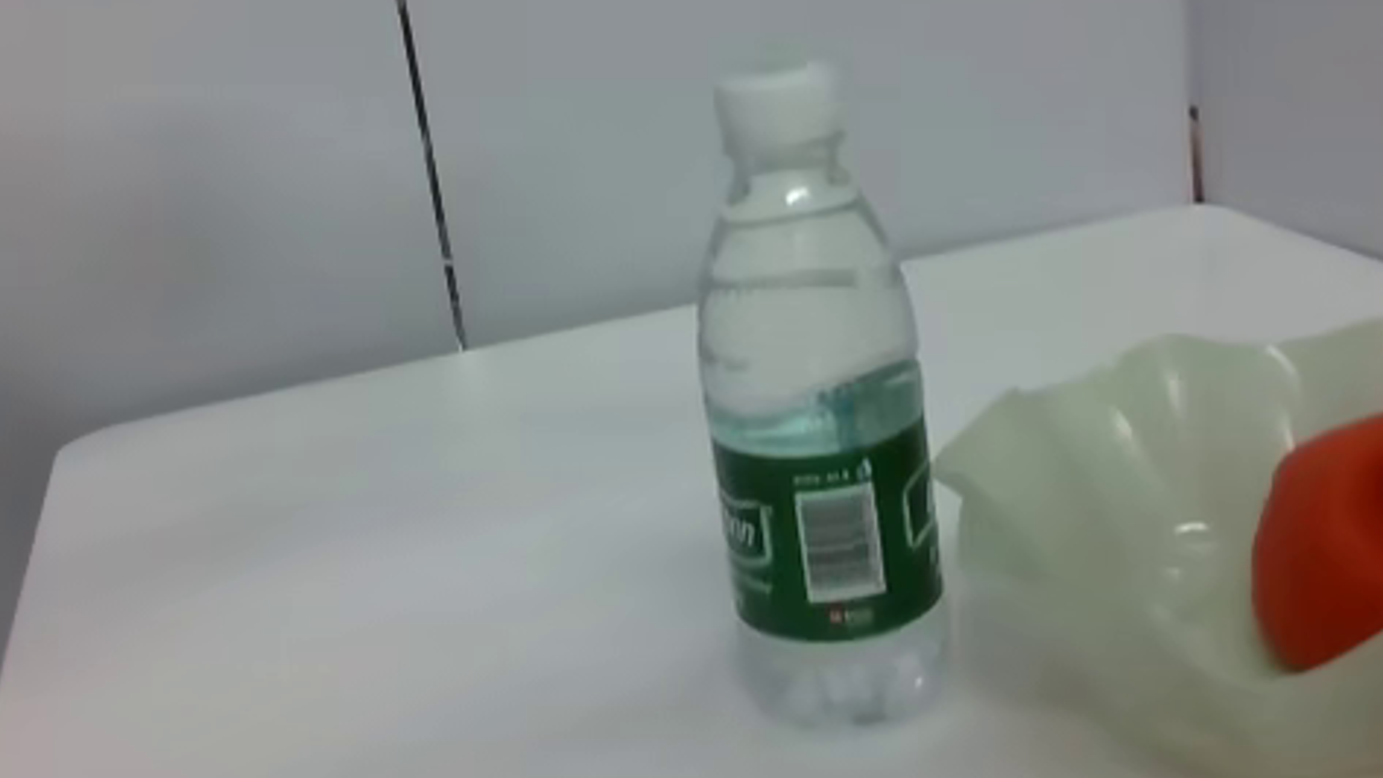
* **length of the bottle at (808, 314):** 17.7 cm.
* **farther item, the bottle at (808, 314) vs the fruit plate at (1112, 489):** The fruit plate.
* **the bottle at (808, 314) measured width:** 5.7 cm.
